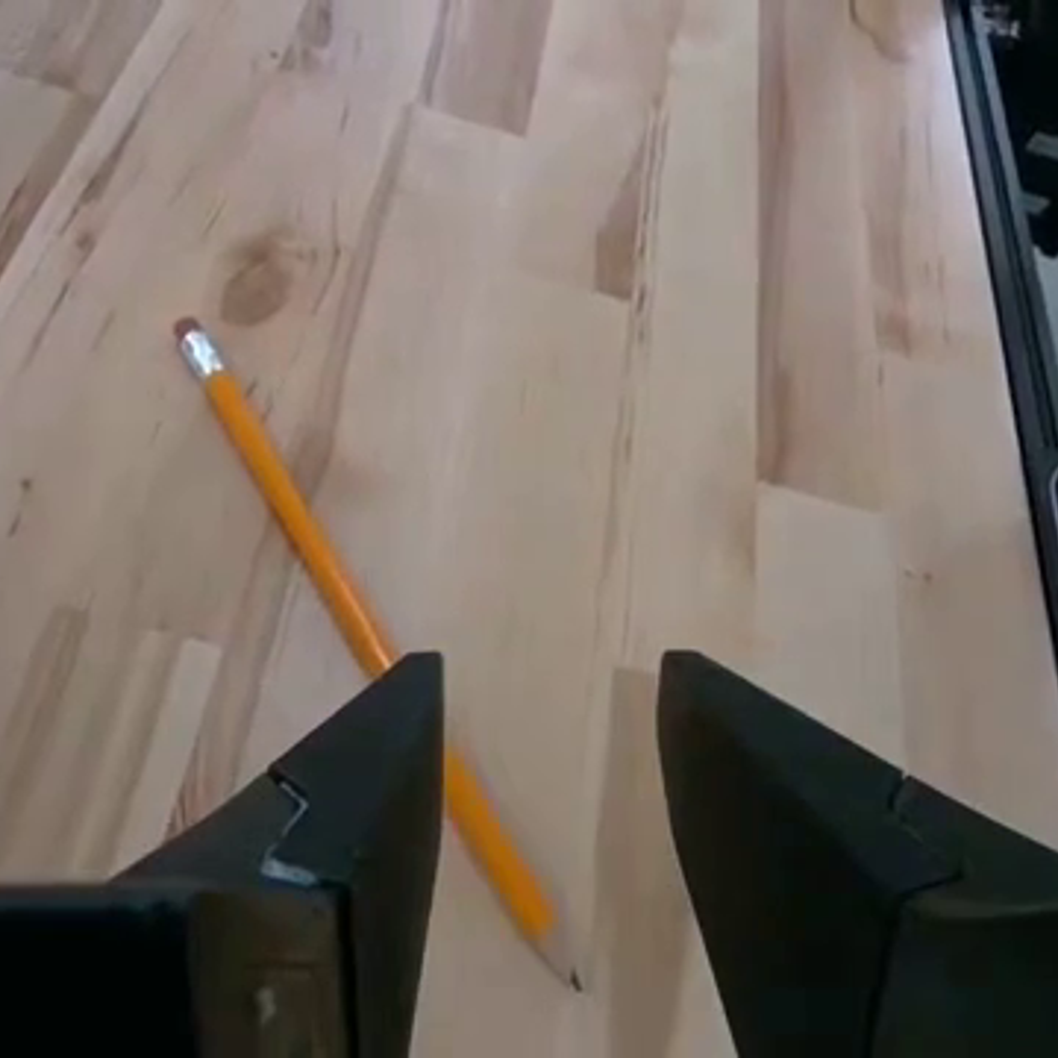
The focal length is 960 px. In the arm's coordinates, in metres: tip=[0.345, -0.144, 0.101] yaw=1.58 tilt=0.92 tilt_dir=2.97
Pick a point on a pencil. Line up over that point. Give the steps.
Pencil: pixel (524, 897)
Spot straight below the gripper: (410, 899)
Gap right in the image ≈ 0.025 m
Gap up in the image ≈ 0.001 m
Image right, in the arm's axes = (cos(yaw), sin(yaw)) = (cos(1.58), sin(1.58)) = (-0.009, 1.000)
Image up, in the arm's axes = (-sin(yaw), cos(yaw)) = (-1.000, -0.009)
Move = gap right × image right + gap up × image up = 0.025 × (-0.009, 1.000) + 0.001 × (-1.000, -0.009) = (-0.001, 0.025) m
Goal = tip + move = (0.345, -0.144) + (-0.001, 0.025) = (0.344, -0.119) m
Length of the move = √((-0.001)² + 0.025²) = 0.025 m
Lined up before moving (within 0.02 m)? 0.025 ≥ 0.02, so no
